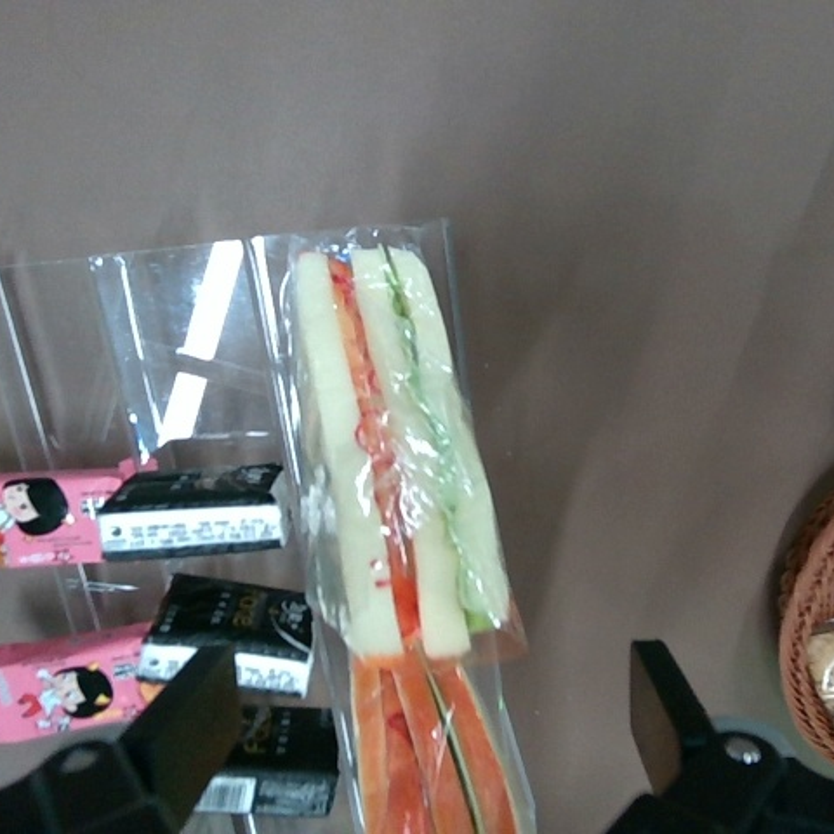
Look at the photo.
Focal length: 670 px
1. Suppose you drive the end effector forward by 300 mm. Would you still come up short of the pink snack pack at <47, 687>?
no
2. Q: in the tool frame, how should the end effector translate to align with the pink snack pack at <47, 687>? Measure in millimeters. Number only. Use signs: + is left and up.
(231, -122)
